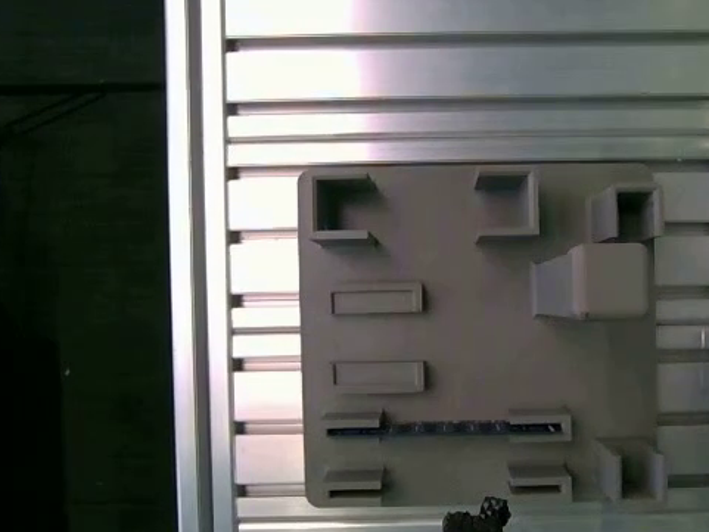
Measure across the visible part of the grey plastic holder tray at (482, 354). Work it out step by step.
Physical size ≈ 21.6 cm
Edge pixels: (302, 336), (654, 332)
Apparent size = √((654 − 302)² + (336 − 332)²) = 352 px
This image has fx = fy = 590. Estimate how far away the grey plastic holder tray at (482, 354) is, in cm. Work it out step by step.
Depth = focal length × physical size ÷ apparent size = 590 × 21.6 ÷ 352 = 36.2 cm
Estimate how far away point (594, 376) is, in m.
0.36
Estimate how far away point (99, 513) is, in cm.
117.7
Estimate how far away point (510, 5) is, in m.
0.36
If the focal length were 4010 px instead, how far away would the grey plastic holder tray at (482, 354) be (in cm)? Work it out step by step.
Depth = focal length × physical size ÷ apparent size = 4010 × 21.6 ÷ 352 = 246.1 cm
